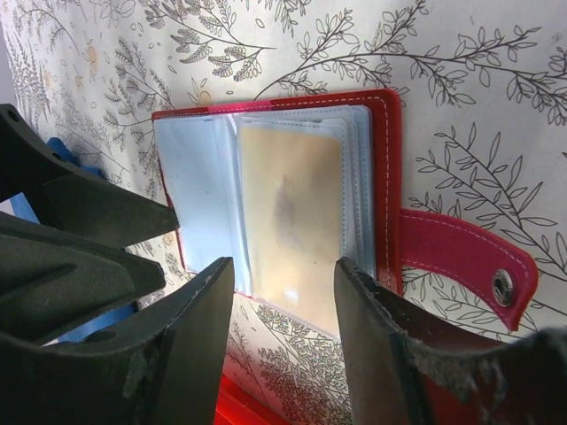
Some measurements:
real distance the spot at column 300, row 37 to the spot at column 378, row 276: 96 millimeters
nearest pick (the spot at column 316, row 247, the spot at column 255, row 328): the spot at column 316, row 247
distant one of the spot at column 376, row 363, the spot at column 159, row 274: the spot at column 159, row 274
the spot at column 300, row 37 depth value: 148 millimeters
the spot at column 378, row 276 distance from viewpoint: 145 millimeters
